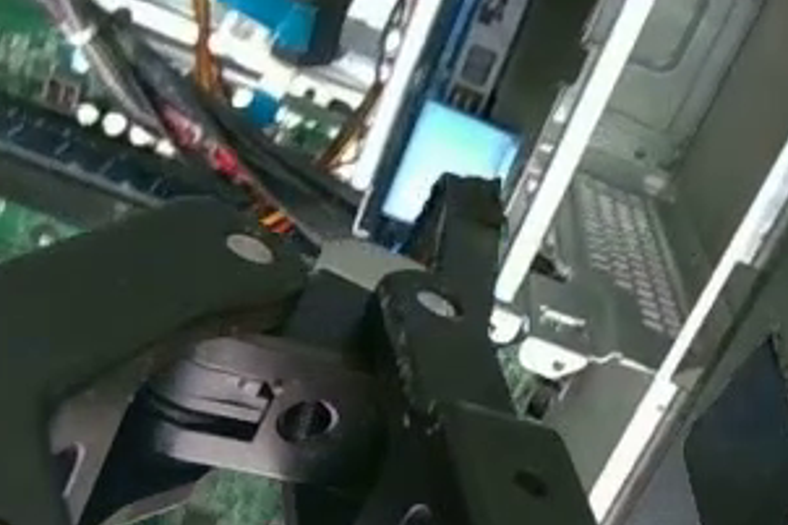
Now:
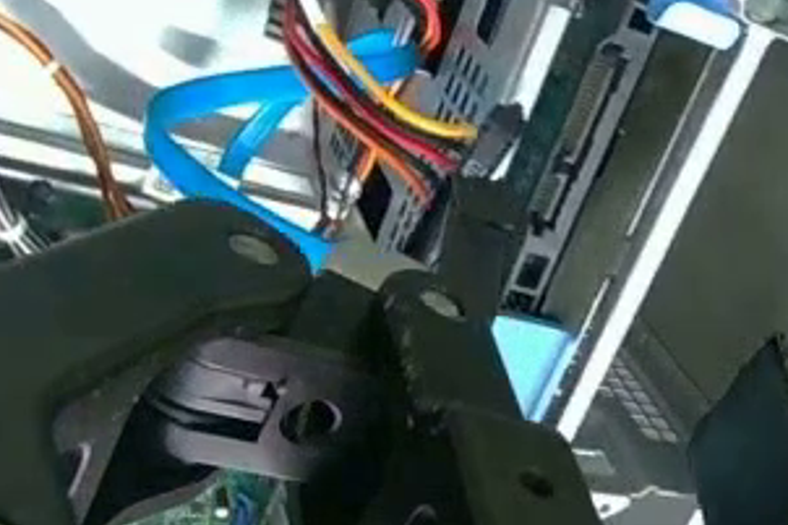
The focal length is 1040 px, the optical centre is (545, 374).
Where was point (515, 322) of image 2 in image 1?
[461, 119]
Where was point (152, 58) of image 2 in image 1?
out of view
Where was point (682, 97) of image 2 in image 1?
out of view
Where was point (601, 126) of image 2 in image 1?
out of view
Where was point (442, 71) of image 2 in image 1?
out of view
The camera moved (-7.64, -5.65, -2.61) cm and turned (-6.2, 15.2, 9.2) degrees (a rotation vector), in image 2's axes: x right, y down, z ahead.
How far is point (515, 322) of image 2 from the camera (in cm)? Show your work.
Match in image 1: (461, 119)
Lens distortion: small
With the camera's turn undone = (461, 119) rotated by (6.2, -15.2, -9.2) degrees = (108, 17)
Shift in x = 108 − 515 = -407 px
Pixels from centre = 108 − 545 = -437 px
Depth = (focal length × move right − pixels from centre × move ahead) / shift = (1040 × (-7.64) − (-437) × (-2.61)) / (-407) = (-7945.6 − 1140.57) / (-407) = -9086.17 / (-407) = 22.3 cm
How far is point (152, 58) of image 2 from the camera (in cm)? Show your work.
Match in image 1: out of view, so can't triangulate
Depth ≈ 31.3 cm
